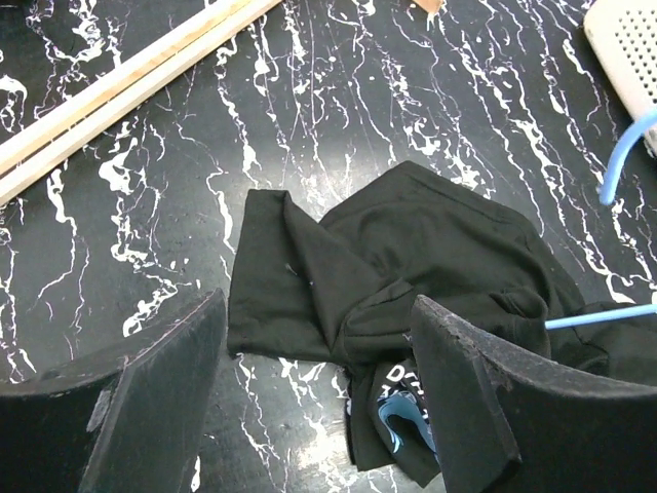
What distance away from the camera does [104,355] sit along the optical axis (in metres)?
0.09

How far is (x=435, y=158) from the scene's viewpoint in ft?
1.41

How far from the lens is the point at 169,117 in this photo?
1.305ft

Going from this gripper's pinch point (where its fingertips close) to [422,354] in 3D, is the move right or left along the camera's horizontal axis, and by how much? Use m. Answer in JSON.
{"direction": "right", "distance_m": 0.035}

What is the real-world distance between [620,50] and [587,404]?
0.58 meters

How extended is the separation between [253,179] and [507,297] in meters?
0.26

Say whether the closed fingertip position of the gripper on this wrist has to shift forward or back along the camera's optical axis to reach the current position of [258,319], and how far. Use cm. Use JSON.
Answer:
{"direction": "forward", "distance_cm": 19.7}

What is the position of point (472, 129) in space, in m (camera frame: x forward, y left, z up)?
(0.446, -0.169, 0.133)

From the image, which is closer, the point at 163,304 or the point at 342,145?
the point at 163,304

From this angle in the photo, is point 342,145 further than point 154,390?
Yes

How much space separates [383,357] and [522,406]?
270 mm

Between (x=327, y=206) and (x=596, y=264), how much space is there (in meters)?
0.29

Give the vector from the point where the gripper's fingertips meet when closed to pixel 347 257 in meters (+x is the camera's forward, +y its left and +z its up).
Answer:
(0.207, -0.025, 0.012)

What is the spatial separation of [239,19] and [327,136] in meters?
0.16

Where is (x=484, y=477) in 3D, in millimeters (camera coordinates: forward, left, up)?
(81, -33, -46)

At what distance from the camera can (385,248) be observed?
0.36 meters

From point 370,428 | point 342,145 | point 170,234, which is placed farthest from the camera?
point 342,145

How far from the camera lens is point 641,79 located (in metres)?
0.46

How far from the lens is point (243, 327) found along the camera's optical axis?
0.34 m

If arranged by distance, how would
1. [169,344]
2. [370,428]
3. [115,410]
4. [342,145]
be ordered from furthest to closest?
[342,145]
[370,428]
[169,344]
[115,410]

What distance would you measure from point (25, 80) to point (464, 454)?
48.4 cm

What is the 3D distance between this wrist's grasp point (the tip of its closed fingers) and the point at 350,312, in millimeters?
199

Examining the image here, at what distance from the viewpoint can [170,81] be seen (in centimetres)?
40.9

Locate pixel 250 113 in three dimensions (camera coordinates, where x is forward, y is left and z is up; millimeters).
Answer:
(412, 72, 139)

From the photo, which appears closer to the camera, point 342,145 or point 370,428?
point 370,428

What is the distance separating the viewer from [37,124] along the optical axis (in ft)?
1.07

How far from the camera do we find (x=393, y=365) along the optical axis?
12.39 inches
